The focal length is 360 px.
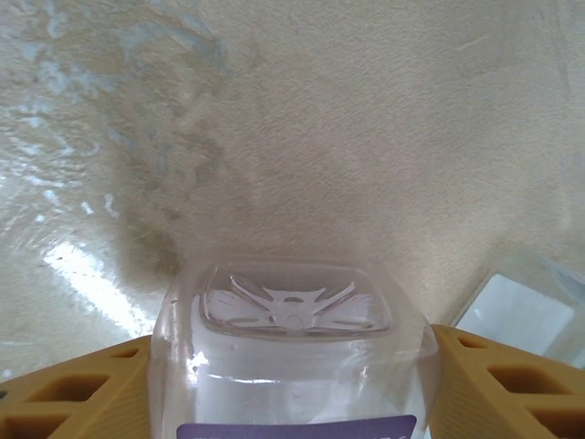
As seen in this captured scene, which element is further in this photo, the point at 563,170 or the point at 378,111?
the point at 563,170

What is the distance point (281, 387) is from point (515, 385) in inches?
1.85

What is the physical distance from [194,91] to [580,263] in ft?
0.517

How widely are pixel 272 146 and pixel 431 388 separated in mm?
73

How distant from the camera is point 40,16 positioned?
7.8cm

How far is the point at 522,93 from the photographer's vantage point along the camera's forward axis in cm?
10.8

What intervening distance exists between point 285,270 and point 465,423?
0.060 metres

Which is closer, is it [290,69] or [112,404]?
[112,404]

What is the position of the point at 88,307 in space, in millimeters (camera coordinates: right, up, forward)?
(-60, -27, 106)

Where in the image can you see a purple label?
(306, 431)

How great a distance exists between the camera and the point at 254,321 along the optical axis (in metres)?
0.082

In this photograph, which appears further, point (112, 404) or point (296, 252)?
point (296, 252)

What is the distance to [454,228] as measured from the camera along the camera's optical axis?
0.122 meters

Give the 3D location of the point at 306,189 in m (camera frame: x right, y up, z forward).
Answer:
(0.005, 0.008, 0.106)

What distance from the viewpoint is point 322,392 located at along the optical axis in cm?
7.2

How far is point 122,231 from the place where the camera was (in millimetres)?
99

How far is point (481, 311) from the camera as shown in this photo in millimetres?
139

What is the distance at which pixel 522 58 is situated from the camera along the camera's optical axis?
0.104 metres
